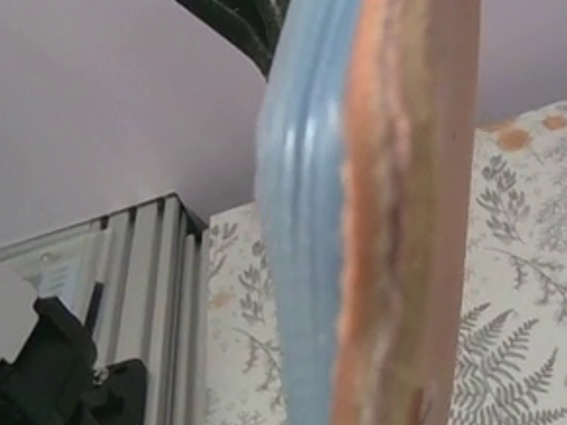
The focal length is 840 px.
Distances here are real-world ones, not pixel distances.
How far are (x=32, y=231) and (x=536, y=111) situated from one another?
0.497 meters

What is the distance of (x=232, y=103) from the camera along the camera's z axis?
2.491 feet

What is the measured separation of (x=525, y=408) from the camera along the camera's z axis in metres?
0.502

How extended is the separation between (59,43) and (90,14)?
0.131ft

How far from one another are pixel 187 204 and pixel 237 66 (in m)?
0.160

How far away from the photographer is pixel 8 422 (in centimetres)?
47.5

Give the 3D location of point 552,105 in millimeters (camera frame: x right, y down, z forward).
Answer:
(238, -94, 717)

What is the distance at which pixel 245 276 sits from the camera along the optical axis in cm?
69.6

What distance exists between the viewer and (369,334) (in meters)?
0.061

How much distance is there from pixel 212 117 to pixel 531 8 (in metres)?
0.301

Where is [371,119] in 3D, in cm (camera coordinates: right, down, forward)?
(0.6, -0.6, 5.7)

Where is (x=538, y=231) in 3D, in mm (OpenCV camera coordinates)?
(191, 14, 609)

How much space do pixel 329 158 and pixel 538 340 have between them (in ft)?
1.684

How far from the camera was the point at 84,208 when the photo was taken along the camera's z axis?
82.7 cm

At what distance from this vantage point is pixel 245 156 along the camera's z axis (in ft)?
2.609

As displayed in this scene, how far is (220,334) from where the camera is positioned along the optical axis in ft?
2.142

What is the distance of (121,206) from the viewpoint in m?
0.828
